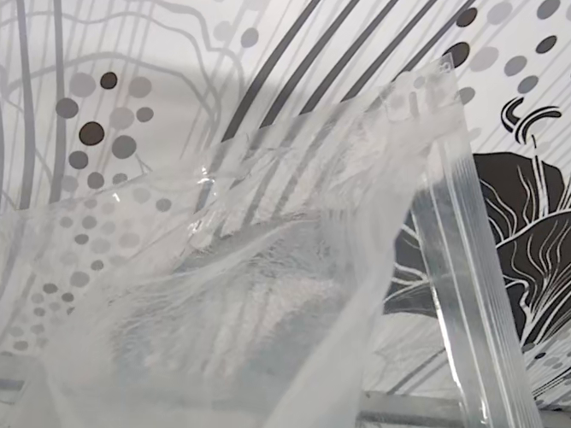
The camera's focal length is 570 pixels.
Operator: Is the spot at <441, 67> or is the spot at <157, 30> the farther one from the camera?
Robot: The spot at <441, 67>.
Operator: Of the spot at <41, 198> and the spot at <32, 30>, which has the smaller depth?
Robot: The spot at <32, 30>.
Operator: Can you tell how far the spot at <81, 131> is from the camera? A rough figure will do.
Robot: 32 cm.
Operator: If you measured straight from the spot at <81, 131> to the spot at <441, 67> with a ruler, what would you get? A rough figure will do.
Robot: 20 cm.
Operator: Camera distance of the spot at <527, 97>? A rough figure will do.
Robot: 39 cm.
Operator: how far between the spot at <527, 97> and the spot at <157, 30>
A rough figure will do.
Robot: 22 cm.
